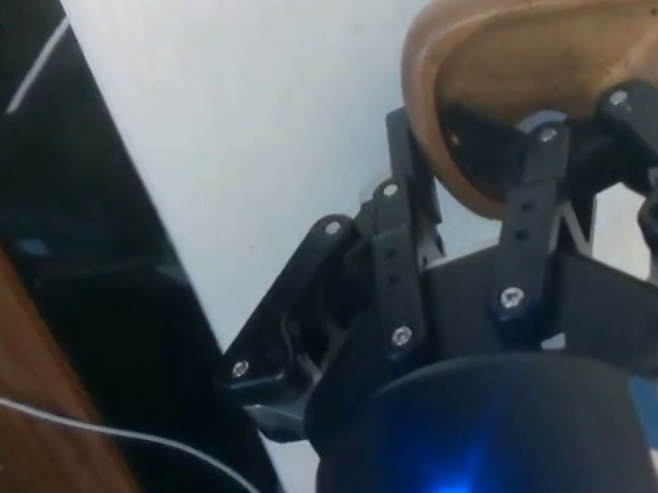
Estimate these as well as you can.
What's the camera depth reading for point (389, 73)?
Roughly 348 millimeters.
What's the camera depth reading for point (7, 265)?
Roughly 606 millimeters.
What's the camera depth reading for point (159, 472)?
Roughly 742 millimeters.
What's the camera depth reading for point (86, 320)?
Roughly 623 millimeters.
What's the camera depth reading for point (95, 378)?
Roughly 672 millimeters.
